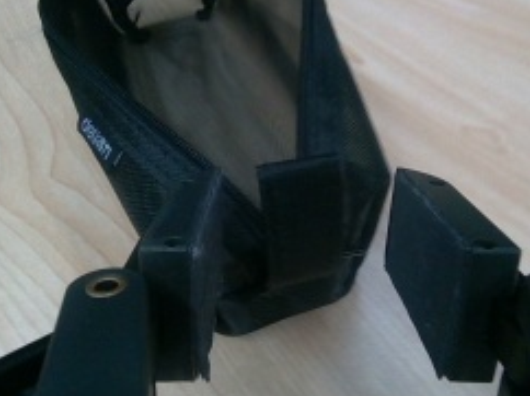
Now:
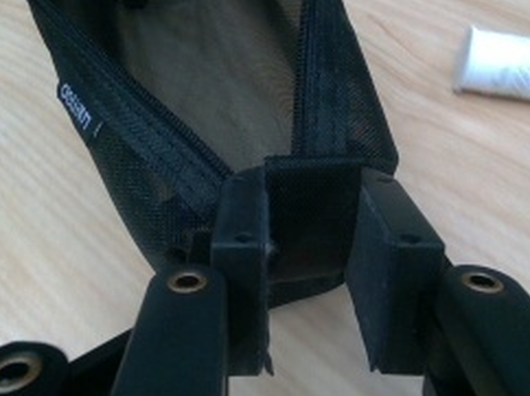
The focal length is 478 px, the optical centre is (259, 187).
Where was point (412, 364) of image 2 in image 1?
on the gripper
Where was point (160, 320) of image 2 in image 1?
on the gripper
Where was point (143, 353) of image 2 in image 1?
on the gripper
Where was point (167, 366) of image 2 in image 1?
on the gripper
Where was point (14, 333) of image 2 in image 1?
out of view
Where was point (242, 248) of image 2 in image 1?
on the gripper
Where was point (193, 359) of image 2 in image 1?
on the gripper
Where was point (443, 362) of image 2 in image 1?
on the gripper
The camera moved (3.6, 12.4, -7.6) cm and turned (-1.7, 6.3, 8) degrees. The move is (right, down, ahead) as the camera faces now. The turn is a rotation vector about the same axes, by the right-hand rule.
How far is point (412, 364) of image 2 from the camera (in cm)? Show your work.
Same point in image 1: it moves with the camera, so can't triangulate
Depth by eye ≈ 8.2 cm
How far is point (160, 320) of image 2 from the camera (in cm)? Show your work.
Same point in image 1: it moves with the camera, so can't triangulate
Depth by eye ≈ 6.3 cm
